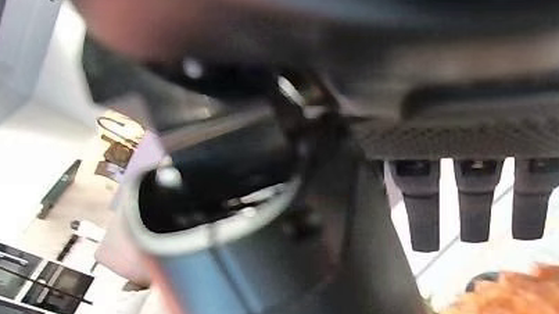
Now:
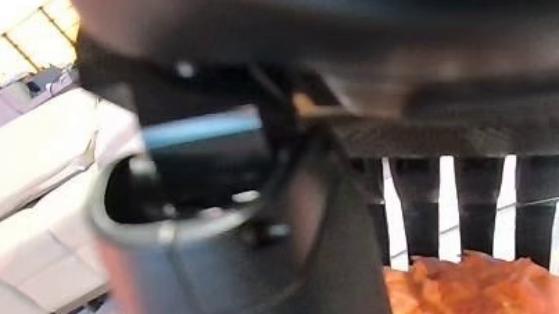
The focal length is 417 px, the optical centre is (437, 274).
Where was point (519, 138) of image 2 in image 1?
on the gripper
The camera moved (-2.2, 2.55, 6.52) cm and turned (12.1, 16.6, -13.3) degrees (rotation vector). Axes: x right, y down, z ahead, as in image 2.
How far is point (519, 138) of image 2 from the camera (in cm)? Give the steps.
Same point in image 1: it moves with the camera, so can't triangulate
Estimated depth ≈ 7.2 cm
